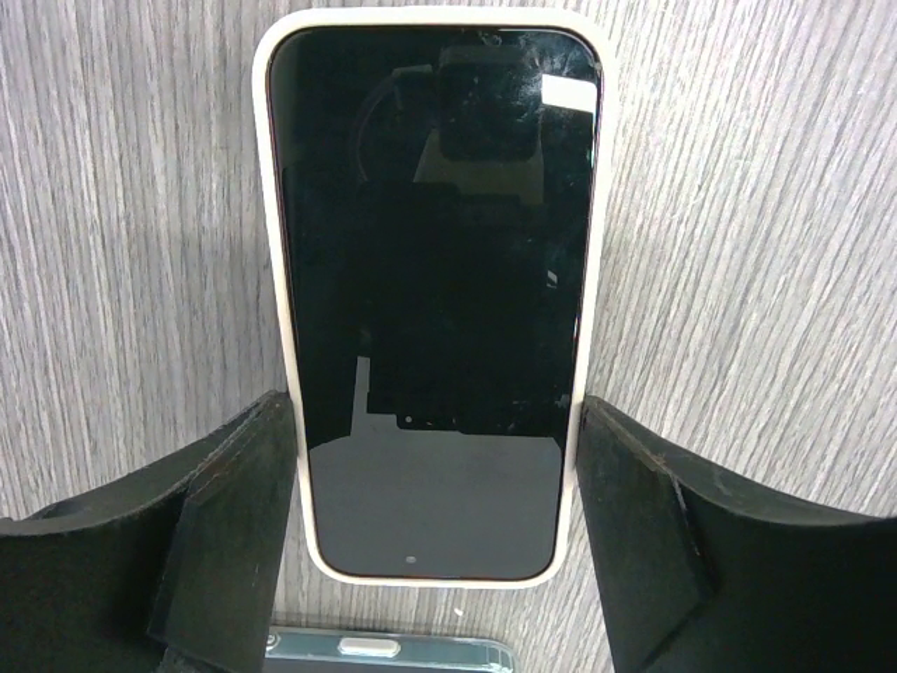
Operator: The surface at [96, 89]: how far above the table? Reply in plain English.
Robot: It's 0.0 inches up.
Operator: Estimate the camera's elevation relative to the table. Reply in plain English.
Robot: It's 5.3 inches up.
